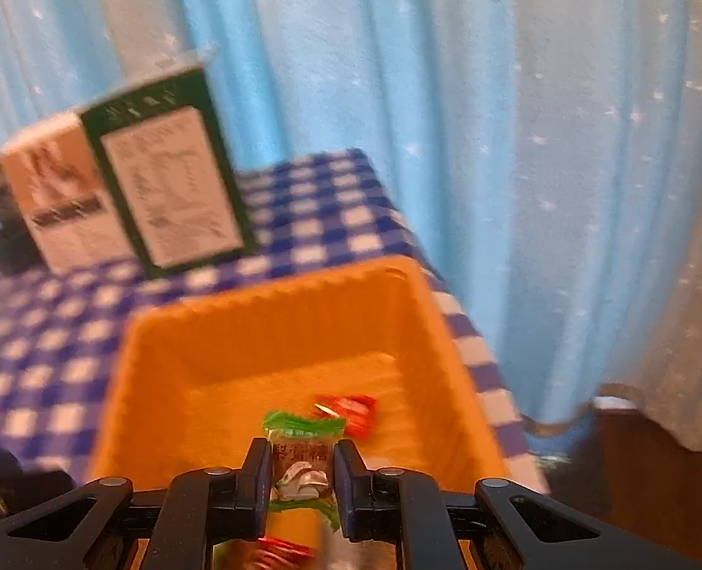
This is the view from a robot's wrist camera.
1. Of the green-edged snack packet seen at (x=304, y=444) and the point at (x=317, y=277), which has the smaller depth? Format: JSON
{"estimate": "green-edged snack packet seen at (x=304, y=444)"}
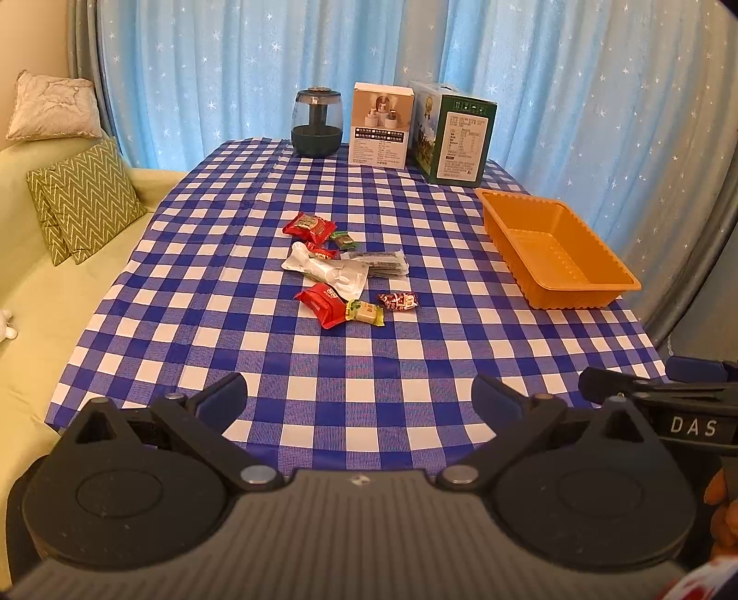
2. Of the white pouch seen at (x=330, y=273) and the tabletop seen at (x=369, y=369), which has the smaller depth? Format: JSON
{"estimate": "tabletop"}
